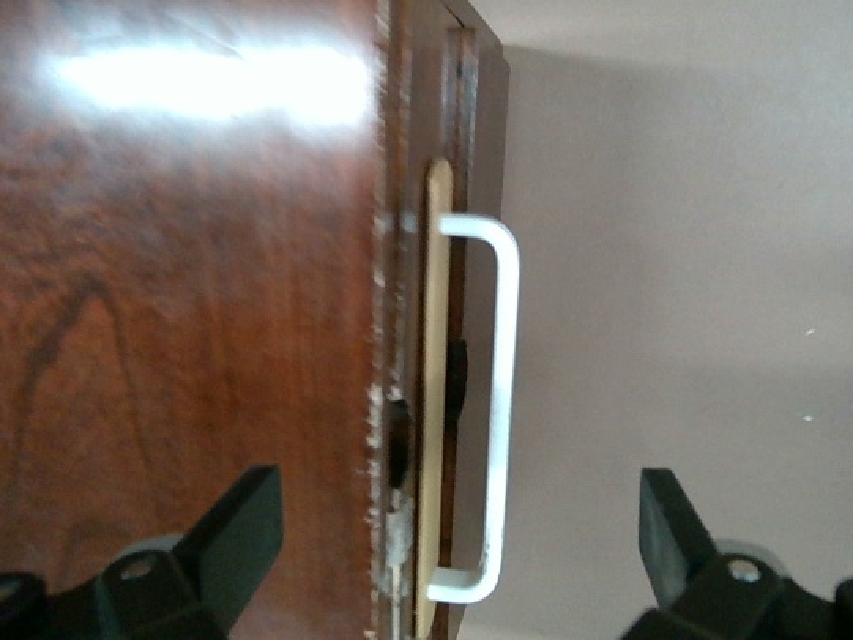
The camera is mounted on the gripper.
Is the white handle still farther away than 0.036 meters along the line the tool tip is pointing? Yes
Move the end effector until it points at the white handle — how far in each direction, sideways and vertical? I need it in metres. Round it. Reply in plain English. To point right at the white handle, I need to shift 0.01 meters to the left and 0.08 meters down.
